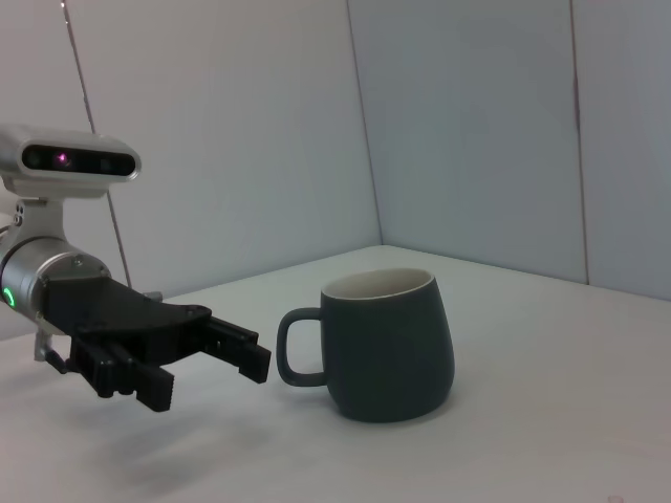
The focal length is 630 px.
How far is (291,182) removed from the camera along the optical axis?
0.951 meters

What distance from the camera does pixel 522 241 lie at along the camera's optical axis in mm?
737

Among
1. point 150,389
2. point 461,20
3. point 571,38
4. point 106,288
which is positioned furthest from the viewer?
point 461,20

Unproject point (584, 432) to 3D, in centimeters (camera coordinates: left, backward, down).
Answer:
(-14.6, -38.7, 10.8)

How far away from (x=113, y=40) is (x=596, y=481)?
2.466 feet

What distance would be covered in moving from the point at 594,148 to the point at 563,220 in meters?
0.088

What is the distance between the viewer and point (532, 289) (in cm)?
68.0

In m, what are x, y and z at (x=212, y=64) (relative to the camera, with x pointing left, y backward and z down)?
(0.179, -0.876, -0.259)

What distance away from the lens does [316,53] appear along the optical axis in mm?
937

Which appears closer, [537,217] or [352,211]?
[537,217]

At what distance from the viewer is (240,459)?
1.351 ft

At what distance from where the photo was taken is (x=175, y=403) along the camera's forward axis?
0.514 m

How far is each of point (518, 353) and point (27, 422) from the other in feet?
1.315

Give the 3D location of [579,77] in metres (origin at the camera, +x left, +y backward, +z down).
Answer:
(-0.227, -0.615, -0.169)

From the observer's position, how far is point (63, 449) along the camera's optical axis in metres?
0.464

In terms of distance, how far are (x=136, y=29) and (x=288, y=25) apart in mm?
210

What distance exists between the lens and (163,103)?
33.74 inches

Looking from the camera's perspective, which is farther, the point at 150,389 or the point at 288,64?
the point at 288,64

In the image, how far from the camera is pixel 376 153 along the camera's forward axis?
970 mm

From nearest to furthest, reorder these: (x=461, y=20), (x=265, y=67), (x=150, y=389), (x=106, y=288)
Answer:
(x=150, y=389) < (x=106, y=288) < (x=461, y=20) < (x=265, y=67)

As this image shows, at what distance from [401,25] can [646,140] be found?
38.9cm

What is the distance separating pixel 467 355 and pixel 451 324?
80 mm

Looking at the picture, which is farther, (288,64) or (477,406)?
(288,64)
